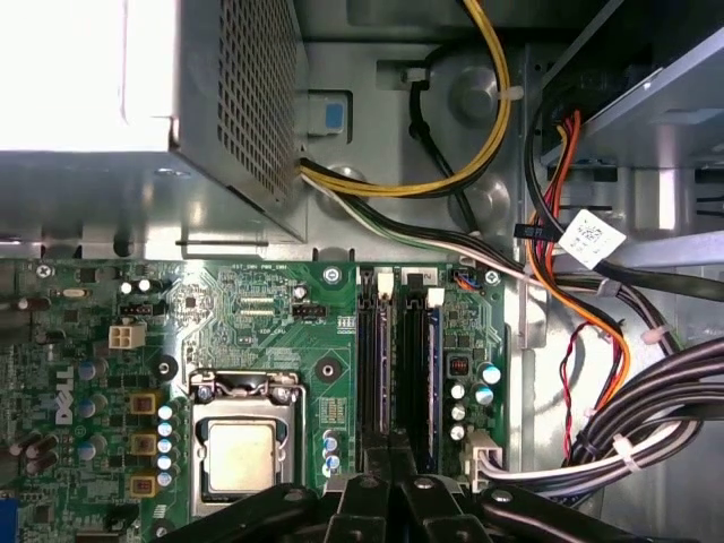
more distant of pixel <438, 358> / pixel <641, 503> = pixel <641, 503>
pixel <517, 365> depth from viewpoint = 212 millimetres
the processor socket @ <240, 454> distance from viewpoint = 197 millimetres
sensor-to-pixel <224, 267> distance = 206 millimetres
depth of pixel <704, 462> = 218 millimetres
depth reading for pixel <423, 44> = 217 millimetres
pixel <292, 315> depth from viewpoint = 204 millimetres
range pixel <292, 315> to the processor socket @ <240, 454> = 65 millimetres
